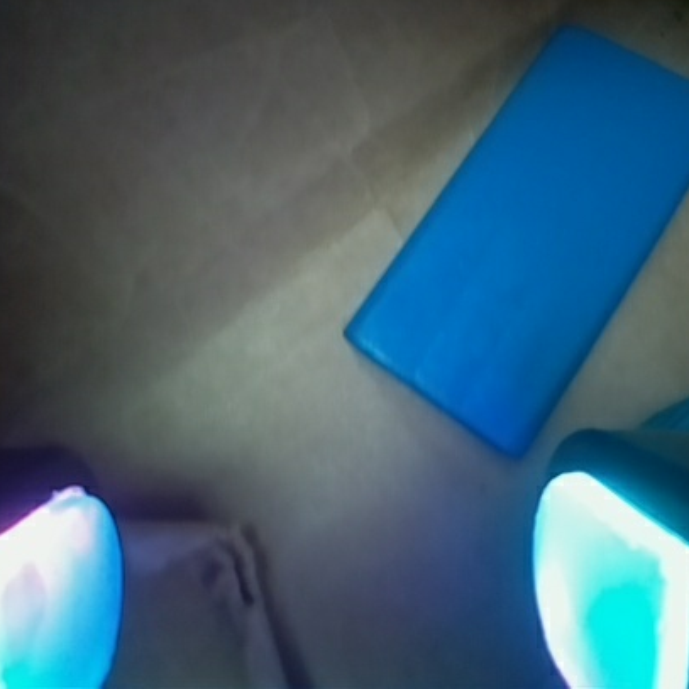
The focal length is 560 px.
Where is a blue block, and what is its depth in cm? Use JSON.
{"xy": [505, 286], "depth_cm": 7.8}
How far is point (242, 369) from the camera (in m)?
0.094
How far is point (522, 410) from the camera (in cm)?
7.4
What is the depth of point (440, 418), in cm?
8.8
